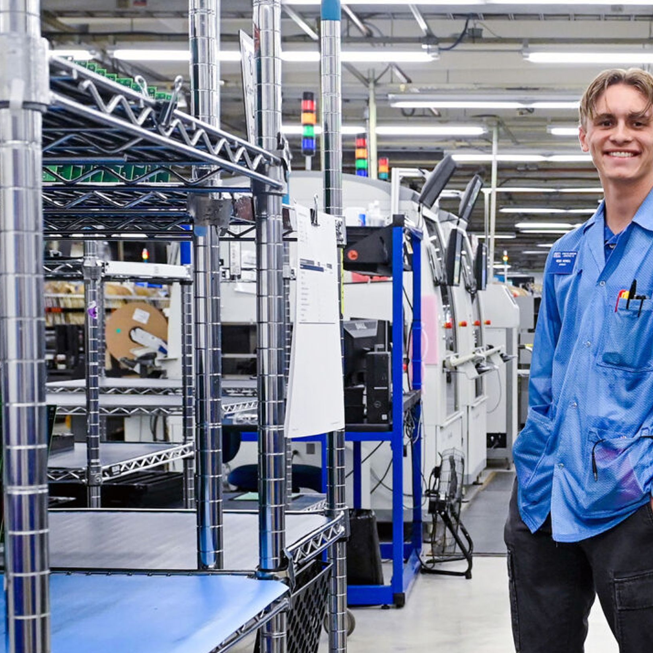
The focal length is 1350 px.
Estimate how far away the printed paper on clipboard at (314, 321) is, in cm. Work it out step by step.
Opposite edges: (313, 209), (313, 435)
Physical size ≈ 36.5 cm
Apparent size = 435 - 209 = 226 px
Depth = focal length · physical size / apparent size = 1350 · 36.5 / 226 = 218.0 cm
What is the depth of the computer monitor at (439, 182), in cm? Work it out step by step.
Opposite edges: (451, 156), (421, 206)
Physical size ≈ 38.9 cm
Apparent size = √((451 - 421)² + (206 - 156)²) = 58 px
Depth = focal length · physical size / apparent size = 1350 · 38.9 / 58 = 905.4 cm
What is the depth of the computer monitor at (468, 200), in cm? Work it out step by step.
Opposite edges: (479, 174), (461, 219)
Physical size ≈ 38.7 cm
Apparent size = √((479 - 461)² + (219 - 174)²) = 48 px
Depth = focal length · physical size / apparent size = 1350 · 38.7 / 48 = 1088.4 cm
